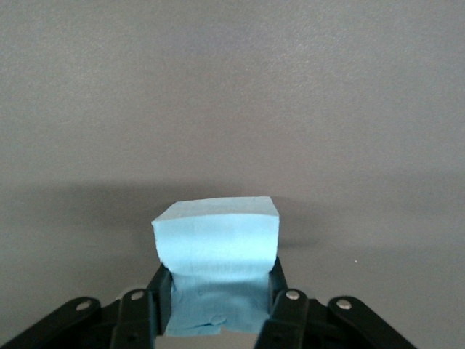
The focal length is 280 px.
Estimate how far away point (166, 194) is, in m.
0.202
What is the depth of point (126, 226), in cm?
20.5
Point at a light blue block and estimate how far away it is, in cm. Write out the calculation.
Location: (216, 243)
Edge pixels: (169, 268), (274, 263)
Size in the image = sqrt((274 - 169)^2 + (268 - 263)^2) = 105 px
True size: about 5.3 cm
Depth = focal length * true size / size in the image = 280 * 5.3 / 105 = 14.1 cm
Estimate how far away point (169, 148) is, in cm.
19.6
